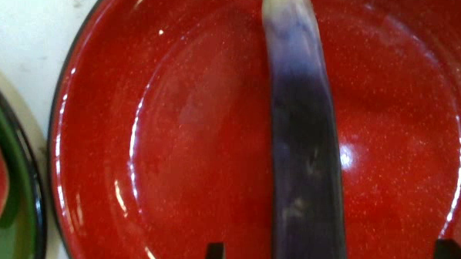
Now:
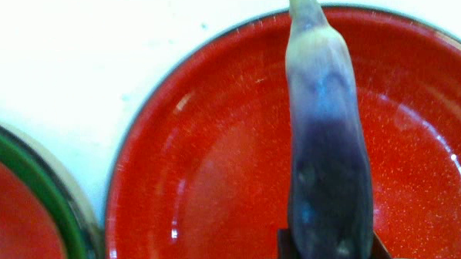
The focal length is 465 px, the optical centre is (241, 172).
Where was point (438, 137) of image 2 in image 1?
[427, 54]
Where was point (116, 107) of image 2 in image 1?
[66, 15]
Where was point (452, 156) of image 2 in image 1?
[442, 75]
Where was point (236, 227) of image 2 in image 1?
[201, 153]
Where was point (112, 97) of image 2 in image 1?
[61, 3]
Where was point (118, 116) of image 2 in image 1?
[68, 25]
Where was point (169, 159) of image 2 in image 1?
[126, 74]
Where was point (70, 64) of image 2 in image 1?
out of view
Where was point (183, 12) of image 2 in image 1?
out of view
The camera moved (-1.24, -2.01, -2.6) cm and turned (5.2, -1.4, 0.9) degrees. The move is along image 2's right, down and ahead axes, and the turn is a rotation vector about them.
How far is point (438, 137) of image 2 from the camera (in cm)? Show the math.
Match in image 1: (427, 54)
Lens distortion: small
Corrected for the turn = (427, 54) rotated by (-5.2, 1.4, -0.9) degrees = (435, 94)
Parallax in y = 94 − 137 = -43 px
Pixels from centre = 94 − 172 = -78 px
Depth = (focal length × move down − pixels from centre × move ahead) ÷ parallax = (465 × (-2.01) − (-78) × (-2.6)) ÷ (-43) = (-934.65 − 202.8) ÷ (-43) = -1137.45 ÷ (-43) = 26.5 cm
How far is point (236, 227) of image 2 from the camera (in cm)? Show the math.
Match in image 1: (201, 153)
Lens distortion: small
Corrected for the turn = (201, 153) rotated by (-5.2, 1.4, -0.9) degrees = (212, 196)
Parallax in y = 196 − 227 = -31 px
Pixels from centre = 196 − 172 = 24 px
Depth = (focal length × move down − pixels from centre × move ahead) ÷ parallax = (465 × (-2.01) − 24 × (-2.6)) ÷ (-31) = (-934.65 − (-62.4)) ÷ (-31) = -872.25 ÷ (-31) = 28.1 cm
